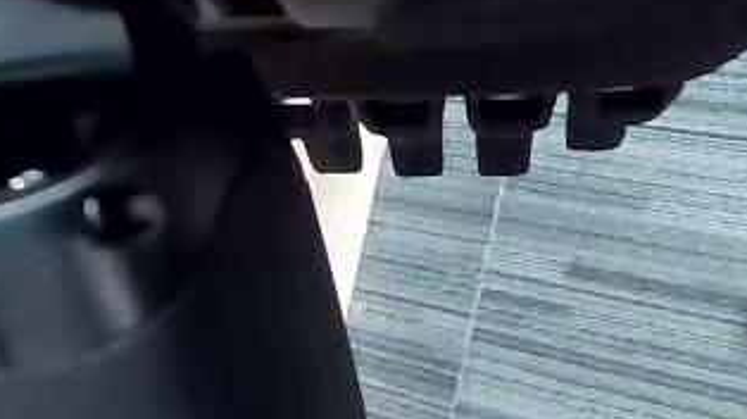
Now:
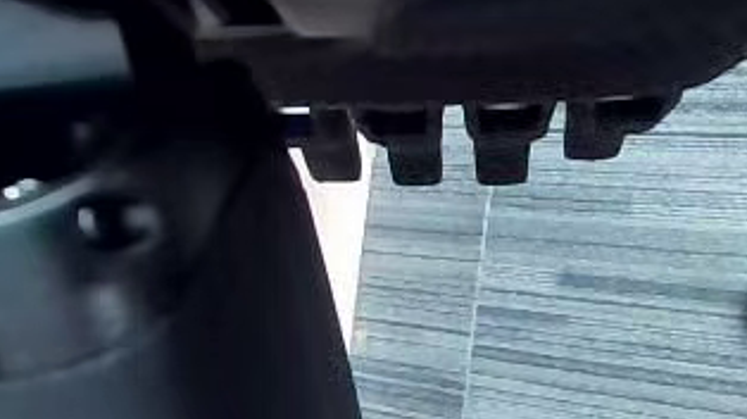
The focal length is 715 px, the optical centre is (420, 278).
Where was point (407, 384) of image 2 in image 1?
[403, 361]
